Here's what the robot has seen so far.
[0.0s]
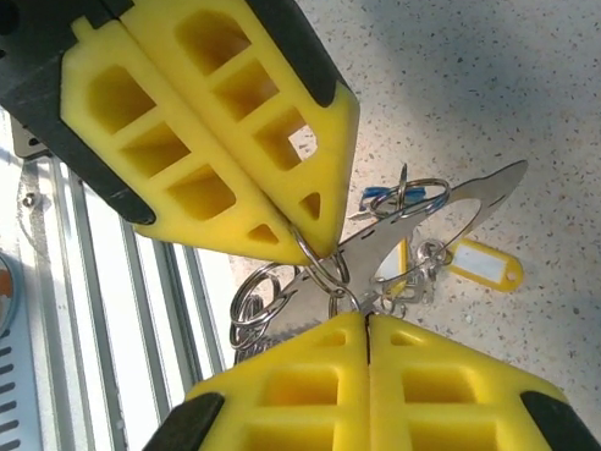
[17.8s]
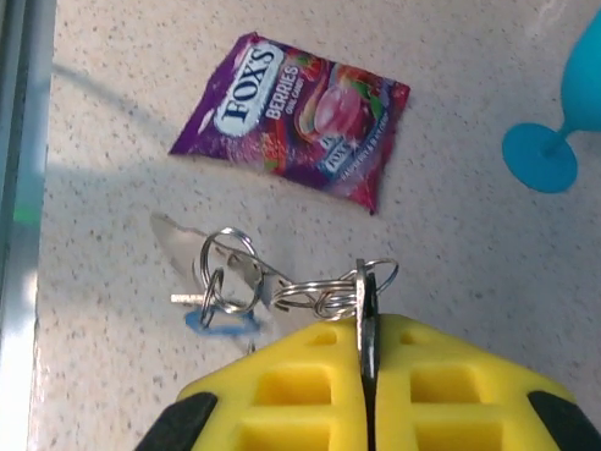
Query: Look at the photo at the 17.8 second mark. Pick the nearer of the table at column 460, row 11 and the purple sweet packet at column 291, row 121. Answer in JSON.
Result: {"result": "purple sweet packet"}
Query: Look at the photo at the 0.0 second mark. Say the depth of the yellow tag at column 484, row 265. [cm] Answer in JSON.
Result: {"result_cm": 28.9}
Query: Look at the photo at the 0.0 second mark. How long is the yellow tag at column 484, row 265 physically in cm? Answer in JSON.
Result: {"result_cm": 4.3}
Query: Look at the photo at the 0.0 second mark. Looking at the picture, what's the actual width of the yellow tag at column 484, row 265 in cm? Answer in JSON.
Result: {"result_cm": 2.3}
